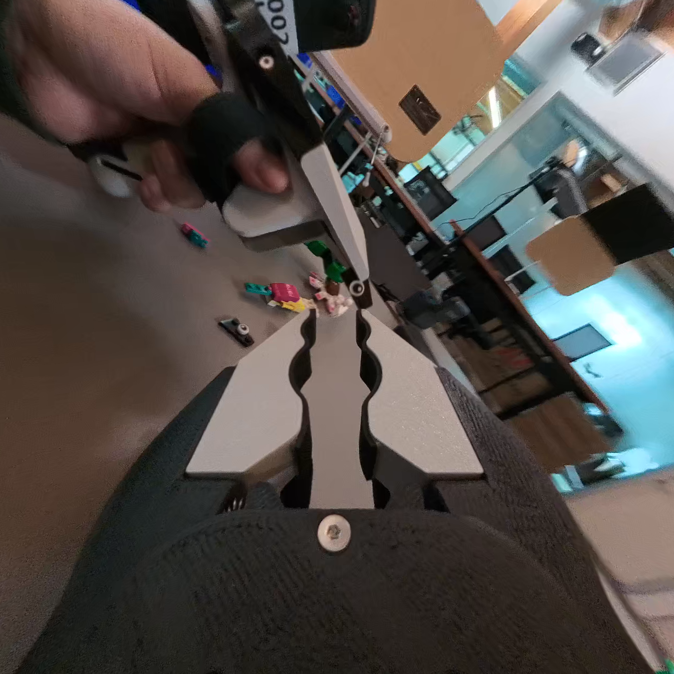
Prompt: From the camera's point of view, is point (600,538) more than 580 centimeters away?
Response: no

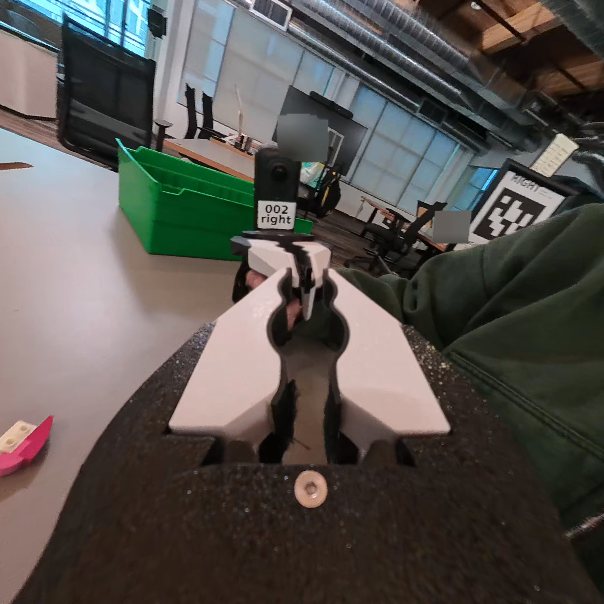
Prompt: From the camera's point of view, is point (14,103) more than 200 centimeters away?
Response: yes

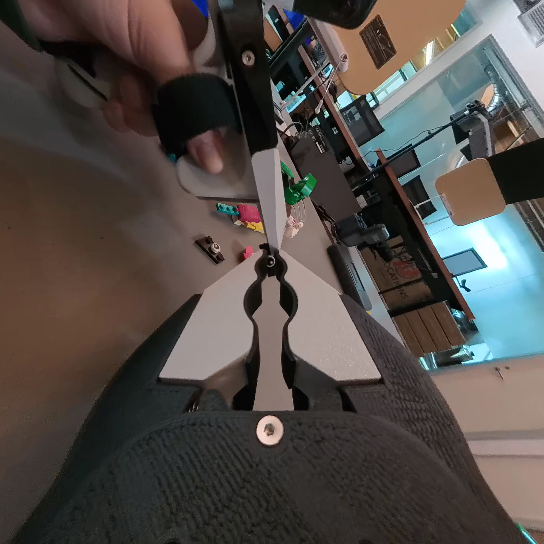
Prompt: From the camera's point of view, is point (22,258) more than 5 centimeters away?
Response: yes

